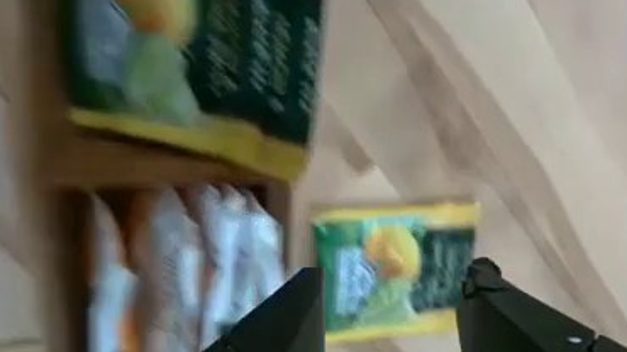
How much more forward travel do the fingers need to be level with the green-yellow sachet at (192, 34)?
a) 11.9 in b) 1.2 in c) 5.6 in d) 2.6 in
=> d
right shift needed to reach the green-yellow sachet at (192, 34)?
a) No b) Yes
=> a
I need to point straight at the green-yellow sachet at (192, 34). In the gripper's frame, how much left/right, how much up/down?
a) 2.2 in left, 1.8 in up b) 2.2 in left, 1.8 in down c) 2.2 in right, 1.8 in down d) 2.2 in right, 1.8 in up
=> a
